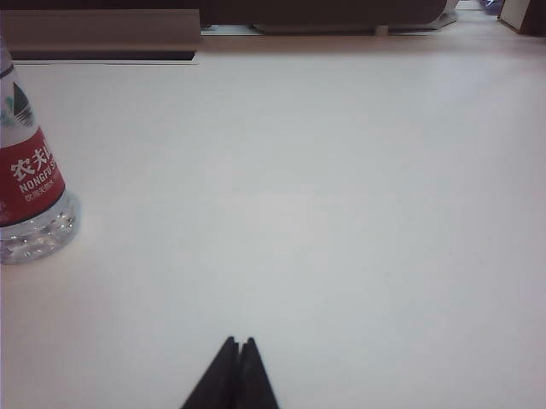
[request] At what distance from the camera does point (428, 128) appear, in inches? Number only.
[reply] 17.2
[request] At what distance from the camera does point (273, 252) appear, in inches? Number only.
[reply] 11.3
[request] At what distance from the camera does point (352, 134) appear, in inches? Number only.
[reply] 16.9
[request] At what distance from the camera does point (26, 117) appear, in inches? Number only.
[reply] 9.7
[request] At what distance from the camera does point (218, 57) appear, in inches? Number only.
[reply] 25.0
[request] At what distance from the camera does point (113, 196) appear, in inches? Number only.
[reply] 13.5
